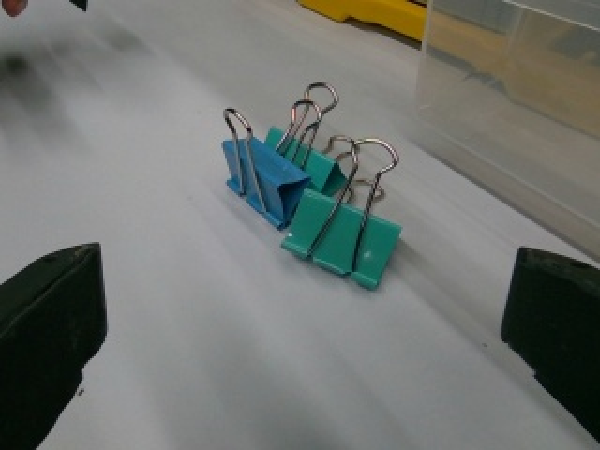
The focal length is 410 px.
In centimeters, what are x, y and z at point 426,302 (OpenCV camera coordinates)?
(4.9, 3.0, 16.3)

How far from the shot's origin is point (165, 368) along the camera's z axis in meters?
0.151

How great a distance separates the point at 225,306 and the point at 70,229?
0.097m

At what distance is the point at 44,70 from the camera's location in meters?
0.305

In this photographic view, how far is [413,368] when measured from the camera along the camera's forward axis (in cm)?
14.8

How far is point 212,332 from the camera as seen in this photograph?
0.522 feet

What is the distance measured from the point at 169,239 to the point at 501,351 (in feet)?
0.473

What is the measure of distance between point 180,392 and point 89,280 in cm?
8.6

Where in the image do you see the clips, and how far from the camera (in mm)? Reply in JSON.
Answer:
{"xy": [306, 199], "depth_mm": 169}

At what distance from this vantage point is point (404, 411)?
0.139 meters

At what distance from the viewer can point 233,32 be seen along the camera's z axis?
31.8 cm

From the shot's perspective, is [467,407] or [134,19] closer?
[467,407]

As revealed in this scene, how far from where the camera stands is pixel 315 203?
0.168 metres

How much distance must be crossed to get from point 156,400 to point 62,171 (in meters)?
0.153

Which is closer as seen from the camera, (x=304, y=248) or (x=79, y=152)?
(x=304, y=248)

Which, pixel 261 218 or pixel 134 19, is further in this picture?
pixel 134 19

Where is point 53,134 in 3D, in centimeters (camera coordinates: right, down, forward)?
(-16.1, -5.9, 25.1)

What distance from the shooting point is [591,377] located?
0.245 feet
